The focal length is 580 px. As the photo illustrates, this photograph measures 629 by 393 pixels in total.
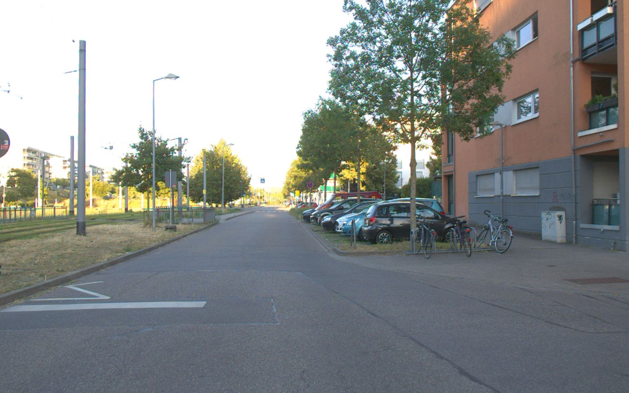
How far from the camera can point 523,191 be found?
23.5 m

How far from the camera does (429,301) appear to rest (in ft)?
30.5

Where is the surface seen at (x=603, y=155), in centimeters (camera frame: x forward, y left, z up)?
(1889, -944, 127)

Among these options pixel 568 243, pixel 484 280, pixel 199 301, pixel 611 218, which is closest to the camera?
pixel 199 301

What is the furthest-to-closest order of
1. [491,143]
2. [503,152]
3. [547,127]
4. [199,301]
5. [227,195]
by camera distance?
[227,195]
[491,143]
[503,152]
[547,127]
[199,301]

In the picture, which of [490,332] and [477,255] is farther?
[477,255]

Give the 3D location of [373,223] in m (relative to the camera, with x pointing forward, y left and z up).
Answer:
(20.33, -2.09, -0.90)

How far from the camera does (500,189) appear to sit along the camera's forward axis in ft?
84.0

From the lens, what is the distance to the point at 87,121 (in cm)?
2341

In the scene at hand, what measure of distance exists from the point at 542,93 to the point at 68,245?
17551mm

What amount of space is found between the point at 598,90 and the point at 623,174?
6478 millimetres

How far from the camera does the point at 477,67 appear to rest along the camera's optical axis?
53.1 feet

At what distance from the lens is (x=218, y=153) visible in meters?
76.8

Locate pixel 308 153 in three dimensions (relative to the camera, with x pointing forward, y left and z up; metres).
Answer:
(50.13, 0.51, 3.56)

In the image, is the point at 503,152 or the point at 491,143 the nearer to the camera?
the point at 503,152

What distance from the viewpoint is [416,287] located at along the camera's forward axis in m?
11.0

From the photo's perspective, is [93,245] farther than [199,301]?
Yes

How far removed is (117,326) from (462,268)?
898 cm

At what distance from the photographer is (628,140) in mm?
16274

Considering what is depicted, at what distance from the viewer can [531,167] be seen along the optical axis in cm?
2250

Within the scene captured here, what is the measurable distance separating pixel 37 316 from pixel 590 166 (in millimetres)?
16921

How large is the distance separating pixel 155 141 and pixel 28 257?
1308 cm

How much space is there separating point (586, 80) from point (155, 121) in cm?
1921
